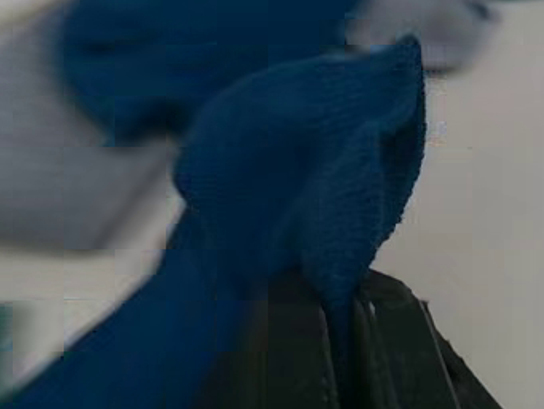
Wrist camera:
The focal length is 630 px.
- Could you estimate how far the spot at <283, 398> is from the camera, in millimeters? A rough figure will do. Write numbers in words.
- sixty-two millimetres
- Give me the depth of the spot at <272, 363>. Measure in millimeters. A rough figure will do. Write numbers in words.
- sixty-six millimetres
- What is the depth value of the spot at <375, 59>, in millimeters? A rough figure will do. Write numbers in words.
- one hundred seven millimetres
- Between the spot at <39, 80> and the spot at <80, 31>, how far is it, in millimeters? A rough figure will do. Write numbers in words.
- twenty-four millimetres
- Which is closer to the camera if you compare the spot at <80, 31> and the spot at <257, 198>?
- the spot at <257, 198>
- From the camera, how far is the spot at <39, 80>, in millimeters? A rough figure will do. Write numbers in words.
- two hundred twenty-six millimetres
